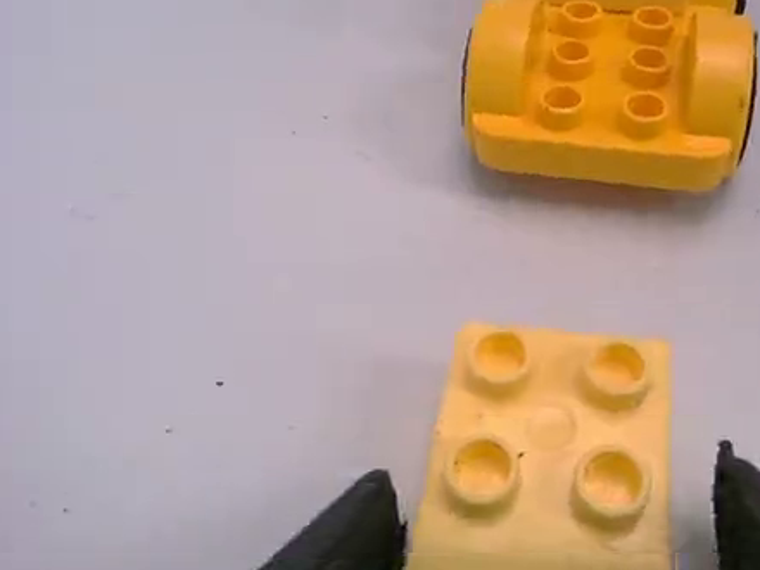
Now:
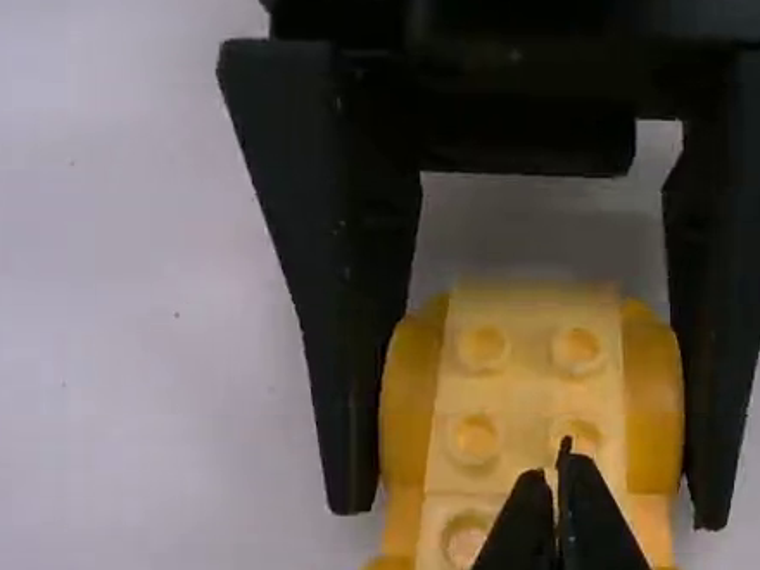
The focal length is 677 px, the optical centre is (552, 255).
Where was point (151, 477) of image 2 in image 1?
[345, 45]
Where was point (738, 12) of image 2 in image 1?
out of view
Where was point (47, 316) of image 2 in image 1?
out of view
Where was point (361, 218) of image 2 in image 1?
out of view
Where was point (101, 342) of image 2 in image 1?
out of view
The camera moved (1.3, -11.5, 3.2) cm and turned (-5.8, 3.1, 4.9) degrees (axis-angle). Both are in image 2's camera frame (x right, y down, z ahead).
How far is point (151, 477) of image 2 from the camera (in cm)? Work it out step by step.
Match in image 1: (345, 45)
Lens distortion: small
Corrected for the turn = (345, 45) rotated by (5.8, -3.1, -4.9) degrees = (274, -16)
Parallax in y = -16 - 477 = -493 px
Pixels from centre = -16 - 255 = -271 px
Depth = (focal length * move down - pixels from centre * move ahead) / parallax = (677 * (-11.5) - (-271) * 3.2) / (-493) = (-7785.5 - (-867.2)) / (-493) = -6918.3 / (-493) = 14.0 cm
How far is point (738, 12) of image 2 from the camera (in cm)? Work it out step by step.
Match in image 1: out of view, so can't triangulate
Depth: about 9.9 cm
